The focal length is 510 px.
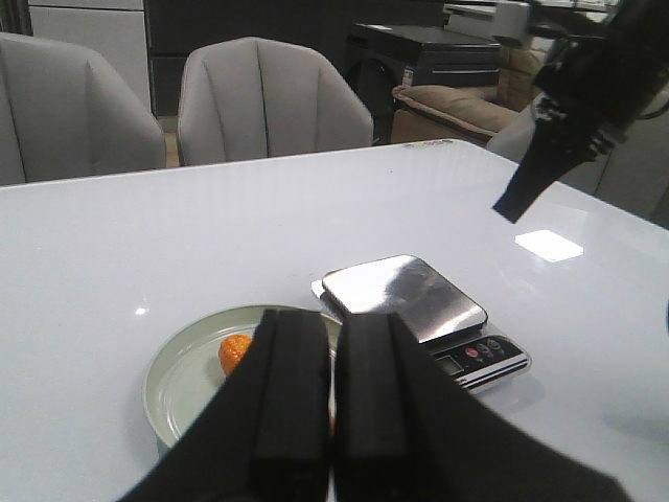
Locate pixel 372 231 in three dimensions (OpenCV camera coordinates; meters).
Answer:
(0.055, 0.006, 0.750)

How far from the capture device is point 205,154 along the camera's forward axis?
114.4 centimetres

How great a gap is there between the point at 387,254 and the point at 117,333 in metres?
0.347

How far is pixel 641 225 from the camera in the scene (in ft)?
2.790

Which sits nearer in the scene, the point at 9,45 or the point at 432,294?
the point at 432,294

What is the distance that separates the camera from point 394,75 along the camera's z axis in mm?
2193

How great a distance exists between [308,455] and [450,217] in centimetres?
77.3

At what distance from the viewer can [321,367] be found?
92 mm

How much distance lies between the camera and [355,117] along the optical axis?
126.4 cm

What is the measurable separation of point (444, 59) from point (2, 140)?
1640 millimetres

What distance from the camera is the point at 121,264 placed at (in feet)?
2.041

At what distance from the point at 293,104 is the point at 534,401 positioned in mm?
974

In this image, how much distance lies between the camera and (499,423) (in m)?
0.075

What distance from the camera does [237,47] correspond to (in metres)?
1.240

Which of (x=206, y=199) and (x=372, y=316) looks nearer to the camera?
(x=372, y=316)

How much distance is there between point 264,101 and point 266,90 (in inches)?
1.09

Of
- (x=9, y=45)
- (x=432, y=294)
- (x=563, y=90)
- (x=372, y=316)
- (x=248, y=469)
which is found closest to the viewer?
(x=248, y=469)

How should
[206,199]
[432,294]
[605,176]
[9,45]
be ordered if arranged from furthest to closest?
1. [605,176]
2. [9,45]
3. [206,199]
4. [432,294]

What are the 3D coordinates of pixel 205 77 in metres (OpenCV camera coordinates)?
(-0.294, -0.339, 1.163)

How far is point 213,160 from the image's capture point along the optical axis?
117.5 cm

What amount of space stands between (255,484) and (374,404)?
0.076 feet

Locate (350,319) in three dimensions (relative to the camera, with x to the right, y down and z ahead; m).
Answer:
(0.003, 0.020, 0.111)

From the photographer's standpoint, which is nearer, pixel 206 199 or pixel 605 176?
pixel 206 199
